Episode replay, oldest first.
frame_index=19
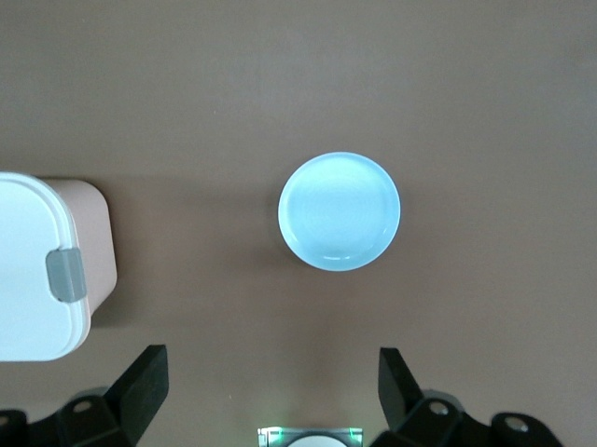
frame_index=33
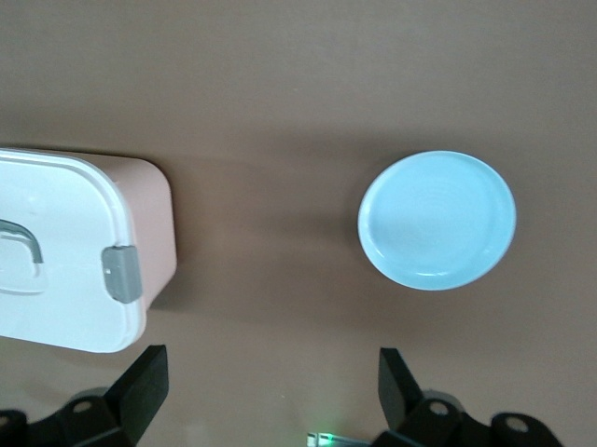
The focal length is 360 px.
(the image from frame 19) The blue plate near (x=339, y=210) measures 7 inches across.
